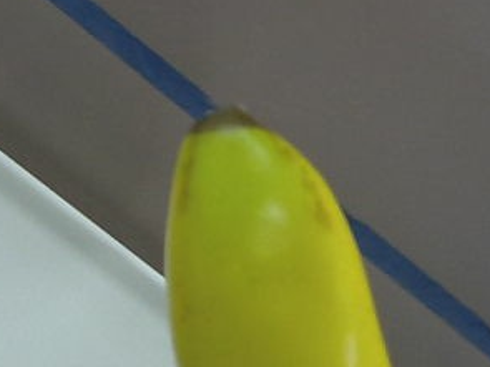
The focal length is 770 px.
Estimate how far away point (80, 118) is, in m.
0.28
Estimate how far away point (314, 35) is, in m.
0.29
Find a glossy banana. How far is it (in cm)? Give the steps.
Position in the image: (278, 341)
Edge pixels: (176, 355), (374, 314)
Apparent size = √((374 − 176)² + (355 − 314)²) = 202 px
Real size ≈ 4.3 cm
Depth = focal length × real size ÷ apparent size = 770 × 4.3 ÷ 202 = 16.4 cm
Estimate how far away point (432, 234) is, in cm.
29.6
